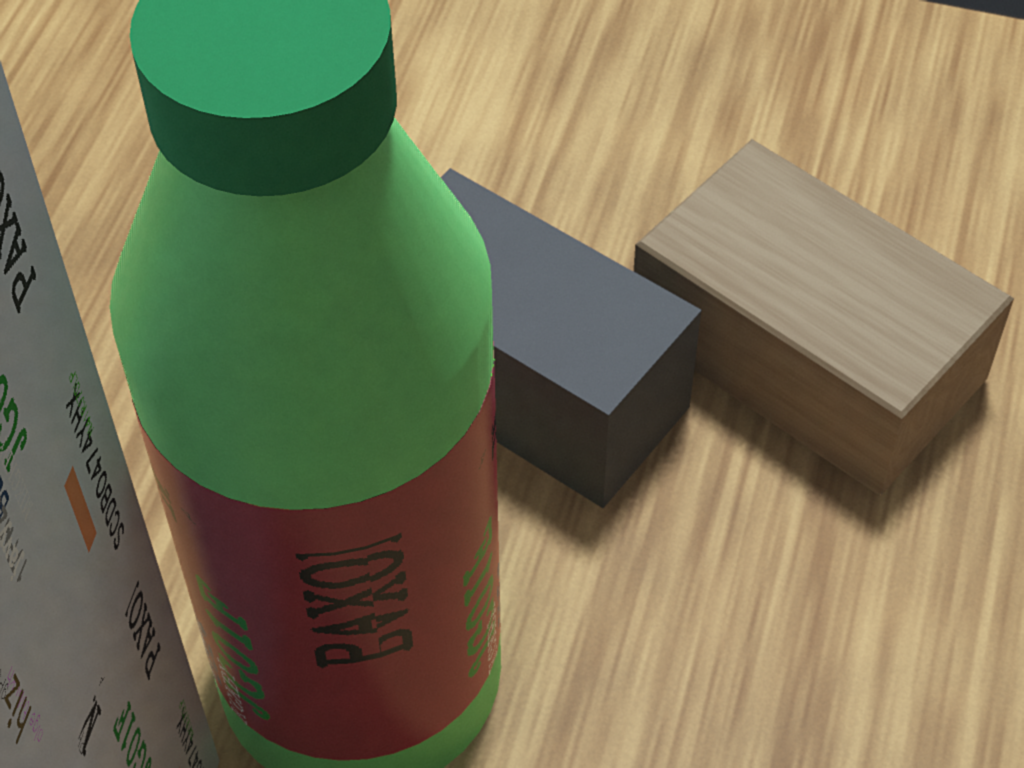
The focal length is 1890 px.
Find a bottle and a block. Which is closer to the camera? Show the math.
Bottle: pixel (314, 384), depth ~ 23.7 cm
Block: pixel (825, 313), depth ~ 35.7 cm
Comparison: 23.7 < 35.7
Closer: bottle
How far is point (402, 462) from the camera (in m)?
0.252
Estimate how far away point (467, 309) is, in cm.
24.8
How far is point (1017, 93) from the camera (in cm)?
42.9
